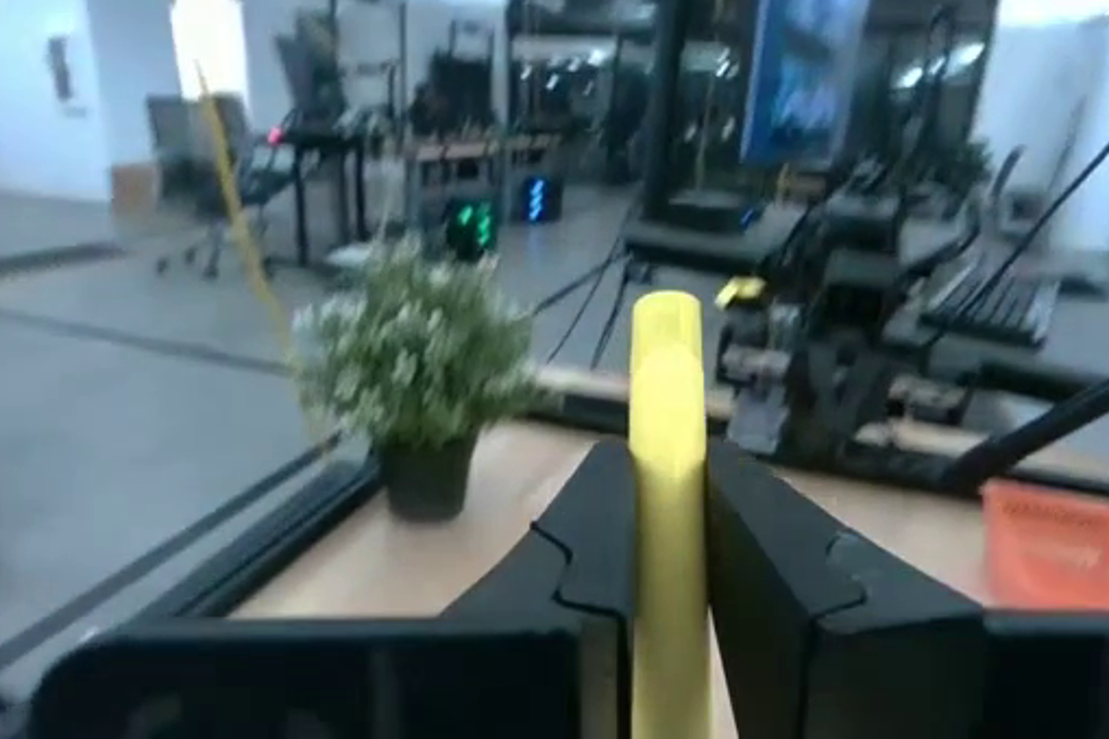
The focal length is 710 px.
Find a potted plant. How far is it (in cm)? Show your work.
Position in the image: (417, 376)
Opposite edges: (351, 430), (511, 306)
Apparent size = sqrt((511 - 351)^2 + (430 - 306)^2) = 202 px
Real size ≈ 14.4 cm
Depth = focal length * real size / apparent size = 710 * 14.4 / 202 = 50.6 cm
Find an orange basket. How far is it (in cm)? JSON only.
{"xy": [1081, 554], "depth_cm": 57.1}
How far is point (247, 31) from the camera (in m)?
3.970
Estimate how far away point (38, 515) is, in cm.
198.1
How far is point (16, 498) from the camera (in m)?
2.055
